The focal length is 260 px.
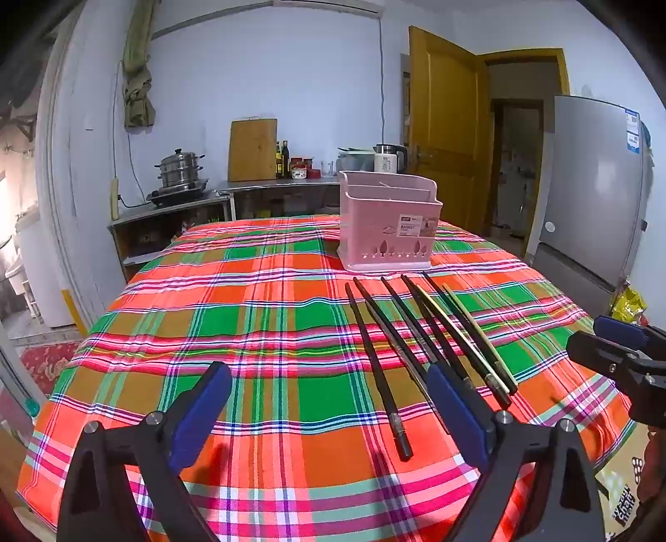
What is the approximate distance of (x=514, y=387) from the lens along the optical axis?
0.590ft

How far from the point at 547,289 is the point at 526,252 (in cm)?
302.3

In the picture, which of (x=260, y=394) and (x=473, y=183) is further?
(x=473, y=183)

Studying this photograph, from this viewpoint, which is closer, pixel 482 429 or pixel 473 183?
pixel 482 429

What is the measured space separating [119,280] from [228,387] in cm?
158.2

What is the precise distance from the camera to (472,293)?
1.085 ft

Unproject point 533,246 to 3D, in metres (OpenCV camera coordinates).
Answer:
(2.475, -0.548, 2.350)

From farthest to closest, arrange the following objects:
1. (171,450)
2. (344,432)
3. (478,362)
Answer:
1. (478,362)
2. (344,432)
3. (171,450)

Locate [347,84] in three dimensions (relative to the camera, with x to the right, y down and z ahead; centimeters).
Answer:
(12.9, -152.8, 143.4)

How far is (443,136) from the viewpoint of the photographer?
4.818 feet

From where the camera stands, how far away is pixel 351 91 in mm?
1468

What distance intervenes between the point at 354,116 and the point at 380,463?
2.023 metres

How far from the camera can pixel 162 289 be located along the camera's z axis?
32.3cm

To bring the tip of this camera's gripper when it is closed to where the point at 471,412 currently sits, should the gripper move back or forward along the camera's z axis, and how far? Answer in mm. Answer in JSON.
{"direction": "back", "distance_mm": 63}

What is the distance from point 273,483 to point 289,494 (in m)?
0.013

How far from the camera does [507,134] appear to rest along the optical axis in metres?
2.483

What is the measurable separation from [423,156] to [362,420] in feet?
5.864

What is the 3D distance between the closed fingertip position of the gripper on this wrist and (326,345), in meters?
0.114

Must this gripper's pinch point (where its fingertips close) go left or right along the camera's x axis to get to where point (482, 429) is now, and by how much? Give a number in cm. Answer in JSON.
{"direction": "right", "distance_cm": 4.7}

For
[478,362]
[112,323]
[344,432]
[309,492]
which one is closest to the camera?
[309,492]

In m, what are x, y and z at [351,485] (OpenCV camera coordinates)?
(0.013, 0.120, 0.126)

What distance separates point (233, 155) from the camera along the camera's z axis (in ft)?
4.830

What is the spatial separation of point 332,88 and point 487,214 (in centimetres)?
267.4

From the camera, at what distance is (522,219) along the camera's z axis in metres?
3.072

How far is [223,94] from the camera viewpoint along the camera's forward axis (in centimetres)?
124.8

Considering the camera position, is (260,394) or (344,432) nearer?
(344,432)

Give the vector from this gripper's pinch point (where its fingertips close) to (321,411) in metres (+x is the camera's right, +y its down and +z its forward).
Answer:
(-0.007, 0.055, 0.047)
